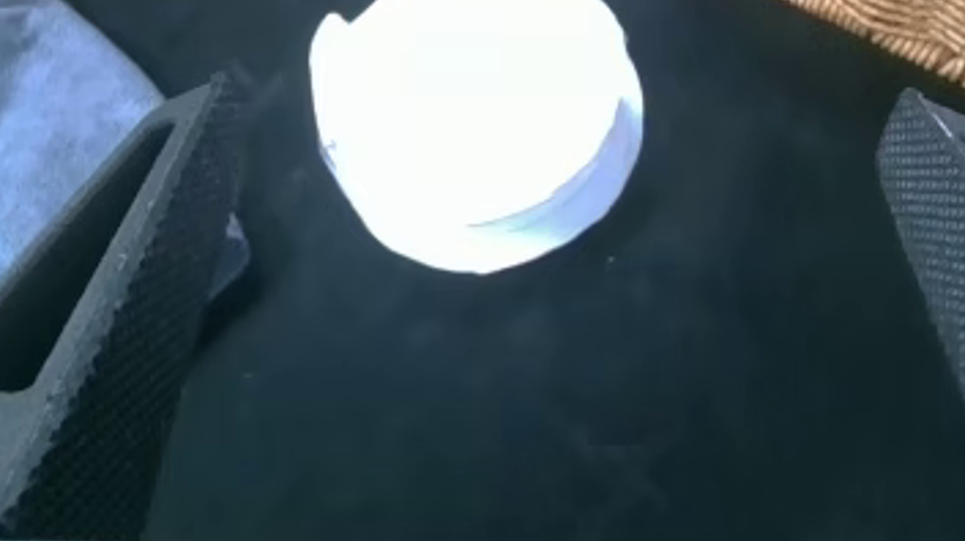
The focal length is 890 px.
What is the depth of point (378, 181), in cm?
27.1
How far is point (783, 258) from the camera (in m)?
0.260
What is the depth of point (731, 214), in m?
0.270
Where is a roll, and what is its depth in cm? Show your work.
Pixel: (479, 105)
Endpoints: (343, 193), (619, 26)
Apparent size = √((619 - 343)² + (193 - 26)²) = 323 px
Physical size ≈ 10.0 cm
Depth = focal length × physical size / apparent size = 890 × 10.0 / 323 = 27.6 cm
